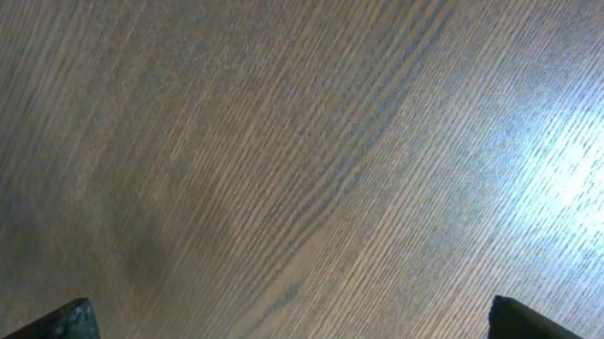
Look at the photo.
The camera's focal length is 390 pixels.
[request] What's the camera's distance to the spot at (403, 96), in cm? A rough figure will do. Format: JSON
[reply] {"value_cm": 20}
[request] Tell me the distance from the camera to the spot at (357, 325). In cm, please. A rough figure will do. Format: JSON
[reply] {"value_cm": 21}
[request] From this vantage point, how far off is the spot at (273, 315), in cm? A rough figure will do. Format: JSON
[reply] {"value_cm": 21}
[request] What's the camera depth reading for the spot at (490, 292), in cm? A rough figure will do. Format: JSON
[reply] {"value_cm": 21}
